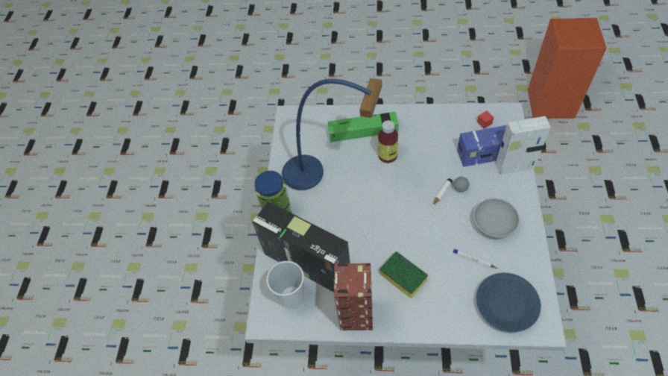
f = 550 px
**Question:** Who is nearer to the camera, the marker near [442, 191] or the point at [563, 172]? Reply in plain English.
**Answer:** Of the marker near [442, 191] and the point at [563, 172], the lower depth value goes to the marker near [442, 191].

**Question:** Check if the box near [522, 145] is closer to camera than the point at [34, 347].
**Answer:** Yep.

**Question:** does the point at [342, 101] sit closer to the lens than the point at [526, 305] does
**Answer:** Nope.

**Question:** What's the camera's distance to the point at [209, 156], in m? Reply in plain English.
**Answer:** Relative to the camera, the point at [209, 156] sits at a depth of 2.56 meters.

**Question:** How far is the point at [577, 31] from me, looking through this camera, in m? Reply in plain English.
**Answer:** From where the picture was taken, the point at [577, 31] is about 2.23 meters away.

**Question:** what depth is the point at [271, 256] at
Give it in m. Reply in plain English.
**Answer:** The distance from the camera to the point at [271, 256] is 1.33 meters.

